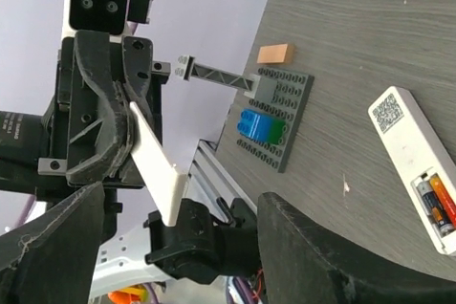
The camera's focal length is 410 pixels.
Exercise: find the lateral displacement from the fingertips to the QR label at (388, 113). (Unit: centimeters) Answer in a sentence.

The side-to-side move that centers the gripper on the QR label at (388, 113) is 18.0 cm right.

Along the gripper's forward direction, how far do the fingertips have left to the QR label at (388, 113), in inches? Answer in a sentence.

Depth-wise, along the approach, the QR label at (388, 113) lies in front of the fingers by 6.9 in.

